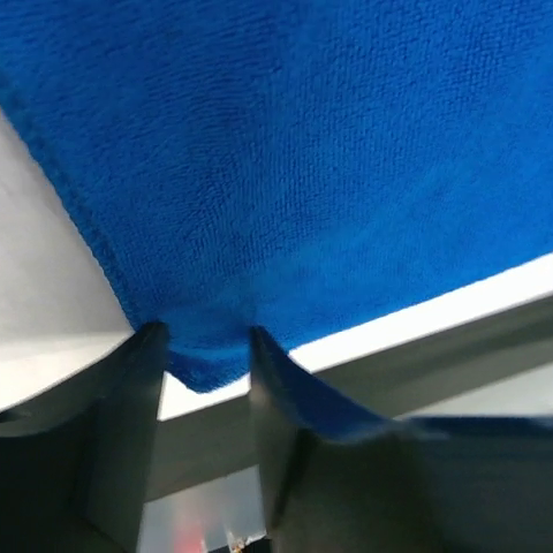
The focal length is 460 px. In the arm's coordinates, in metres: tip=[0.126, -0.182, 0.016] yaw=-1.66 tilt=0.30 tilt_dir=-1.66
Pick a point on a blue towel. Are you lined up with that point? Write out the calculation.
Blue towel: at (315, 150)
Spot straight below the gripper: (202, 325)
Offset right in the picture ~ 0.030 m
Offset up in the picture ~ 0.063 m
Picture right, in the arm's axes = (cos(yaw), sin(yaw)) = (cos(-1.66), sin(-1.66)) = (-0.089, -0.996)
Picture up, in the arm's axes = (-sin(yaw), cos(yaw)) = (0.996, -0.089)
Move = offset right * picture right + offset up * picture up = 0.030 * (-0.089, -0.996) + 0.063 * (0.996, -0.089) = (0.060, -0.035) m
New position = tip + move = (0.126, -0.182) + (0.060, -0.035) = (0.186, -0.217) m
Length of the move = sqrt(0.060**2 + (-0.035)**2) = 0.069 m
Lined up (within 0.02 m)? 0.069 >= 0.02, so no
